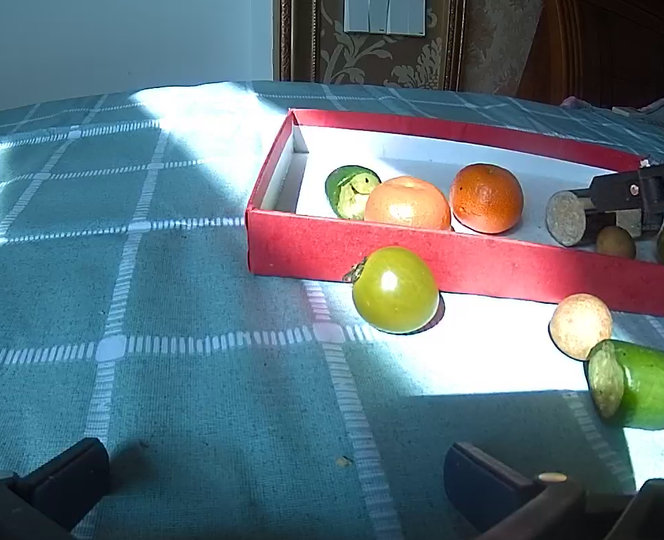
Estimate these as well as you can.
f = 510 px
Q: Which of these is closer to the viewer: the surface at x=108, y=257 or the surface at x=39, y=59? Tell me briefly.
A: Closer: the surface at x=108, y=257
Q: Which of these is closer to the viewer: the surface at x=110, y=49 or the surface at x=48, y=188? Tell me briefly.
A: Closer: the surface at x=48, y=188
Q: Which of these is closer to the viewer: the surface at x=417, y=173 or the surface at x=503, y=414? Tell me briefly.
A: Closer: the surface at x=503, y=414
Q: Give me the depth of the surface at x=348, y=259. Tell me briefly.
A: 22.8 cm from the camera.
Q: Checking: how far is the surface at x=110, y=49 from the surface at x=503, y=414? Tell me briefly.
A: Estimated: 79.7 cm.
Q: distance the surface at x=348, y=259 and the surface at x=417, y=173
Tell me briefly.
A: approx 16.0 cm
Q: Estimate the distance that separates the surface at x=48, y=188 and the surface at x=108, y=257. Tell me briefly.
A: Best guess: 12.6 cm.
